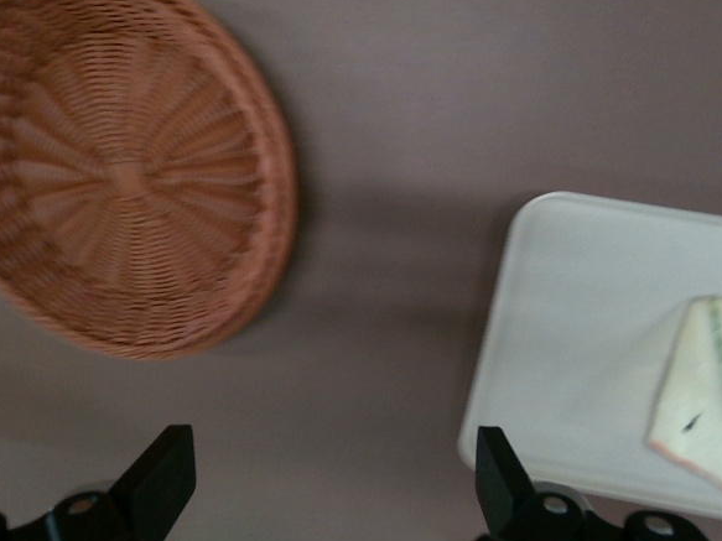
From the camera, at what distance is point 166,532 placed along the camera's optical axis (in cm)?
12.6

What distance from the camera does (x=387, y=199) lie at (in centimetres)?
39.3

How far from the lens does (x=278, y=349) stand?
0.450 m

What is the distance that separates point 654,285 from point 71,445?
595 millimetres

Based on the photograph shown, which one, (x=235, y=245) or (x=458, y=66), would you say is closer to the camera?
(x=458, y=66)

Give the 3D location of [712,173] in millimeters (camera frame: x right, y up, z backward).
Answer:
(264, 73, -352)

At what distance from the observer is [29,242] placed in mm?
426

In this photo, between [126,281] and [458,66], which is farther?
[126,281]

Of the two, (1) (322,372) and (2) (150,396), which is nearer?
(1) (322,372)

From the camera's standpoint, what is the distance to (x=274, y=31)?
36.6cm

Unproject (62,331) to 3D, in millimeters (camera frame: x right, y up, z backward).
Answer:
(-253, -52, -412)

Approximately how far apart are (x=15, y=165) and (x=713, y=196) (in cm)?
56.6

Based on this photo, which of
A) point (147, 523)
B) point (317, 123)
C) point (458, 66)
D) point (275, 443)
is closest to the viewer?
point (147, 523)

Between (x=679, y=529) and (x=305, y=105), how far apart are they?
0.355m

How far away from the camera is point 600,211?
1.210 ft

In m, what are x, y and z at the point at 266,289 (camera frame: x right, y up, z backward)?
(-0.072, -0.014, -0.370)

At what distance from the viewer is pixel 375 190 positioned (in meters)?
0.392

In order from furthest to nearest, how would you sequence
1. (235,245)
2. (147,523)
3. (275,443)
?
1. (275,443)
2. (235,245)
3. (147,523)

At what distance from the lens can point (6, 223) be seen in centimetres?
41.9

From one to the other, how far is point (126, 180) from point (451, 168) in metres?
0.269

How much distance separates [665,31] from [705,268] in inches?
7.09

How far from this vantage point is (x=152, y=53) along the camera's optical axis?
0.371 m

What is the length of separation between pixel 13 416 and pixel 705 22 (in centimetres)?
72.0
